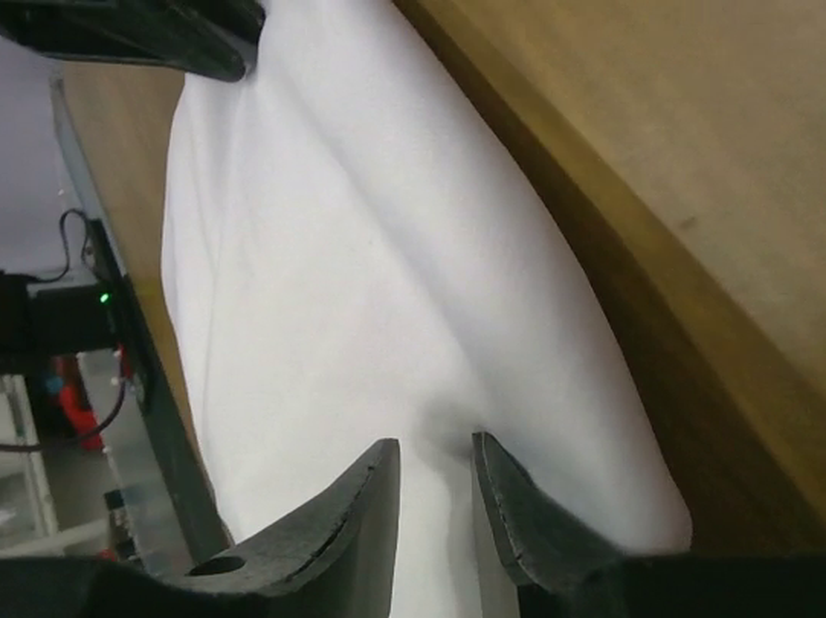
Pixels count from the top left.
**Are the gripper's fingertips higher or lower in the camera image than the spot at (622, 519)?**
In the camera image, the gripper's fingertips appear higher than the spot at (622, 519).

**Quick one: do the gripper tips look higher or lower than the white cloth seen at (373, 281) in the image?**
In the image, the gripper tips appear lower than the white cloth seen at (373, 281).

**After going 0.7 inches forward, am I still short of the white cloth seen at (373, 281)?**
yes

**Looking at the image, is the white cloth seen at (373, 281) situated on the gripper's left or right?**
The answer is left.

